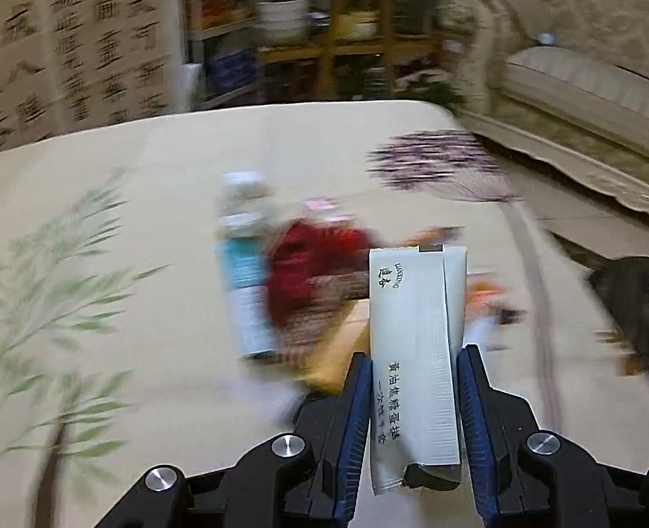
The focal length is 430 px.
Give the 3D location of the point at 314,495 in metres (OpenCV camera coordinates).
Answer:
(-0.004, 0.042, 0.070)

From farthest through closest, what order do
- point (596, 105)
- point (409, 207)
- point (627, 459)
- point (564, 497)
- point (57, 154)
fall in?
point (596, 105)
point (57, 154)
point (409, 207)
point (627, 459)
point (564, 497)

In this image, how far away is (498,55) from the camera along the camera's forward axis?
1.335 meters

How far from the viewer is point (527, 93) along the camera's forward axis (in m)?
1.305

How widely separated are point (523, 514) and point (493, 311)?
6.36 inches

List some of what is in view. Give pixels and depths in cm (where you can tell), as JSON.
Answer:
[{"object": "white sachet", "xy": [416, 335], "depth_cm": 12.1}, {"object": "table", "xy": [64, 488]}]

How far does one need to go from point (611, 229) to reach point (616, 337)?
54.28 inches

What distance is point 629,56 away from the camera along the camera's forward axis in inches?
54.37

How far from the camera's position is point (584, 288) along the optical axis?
22.5cm

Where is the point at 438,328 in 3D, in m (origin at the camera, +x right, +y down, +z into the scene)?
(0.033, 0.019, 0.120)

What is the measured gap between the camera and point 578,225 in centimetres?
128.5

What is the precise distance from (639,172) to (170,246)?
5.040 ft

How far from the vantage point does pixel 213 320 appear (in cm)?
22.0

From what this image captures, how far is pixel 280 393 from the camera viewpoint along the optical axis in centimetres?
18.8

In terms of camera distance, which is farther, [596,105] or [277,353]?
[596,105]

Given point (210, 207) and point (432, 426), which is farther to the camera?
point (210, 207)

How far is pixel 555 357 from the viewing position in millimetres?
191

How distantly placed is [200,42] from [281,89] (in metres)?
0.396
